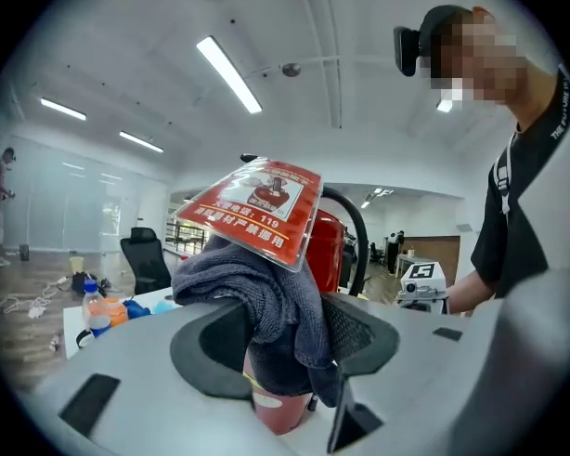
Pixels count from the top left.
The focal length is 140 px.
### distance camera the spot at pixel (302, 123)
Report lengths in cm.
about 272 cm

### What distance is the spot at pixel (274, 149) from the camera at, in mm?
about 3002 mm

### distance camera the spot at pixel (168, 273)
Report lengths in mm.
about 1331 mm

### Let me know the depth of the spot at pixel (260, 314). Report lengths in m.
about 0.07 m

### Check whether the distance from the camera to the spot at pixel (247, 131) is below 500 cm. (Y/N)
Y

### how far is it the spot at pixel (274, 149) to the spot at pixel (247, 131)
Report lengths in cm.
about 101 cm

